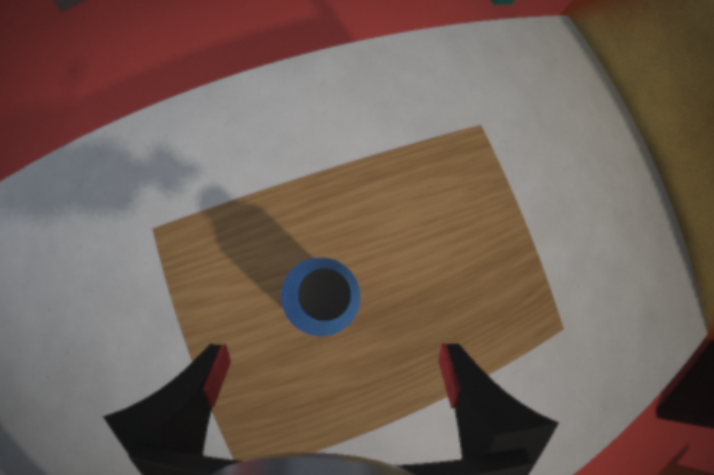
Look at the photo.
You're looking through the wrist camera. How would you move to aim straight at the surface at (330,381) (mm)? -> left 12, then down 161
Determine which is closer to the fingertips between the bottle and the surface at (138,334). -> bottle
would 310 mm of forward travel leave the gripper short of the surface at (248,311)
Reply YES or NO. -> NO
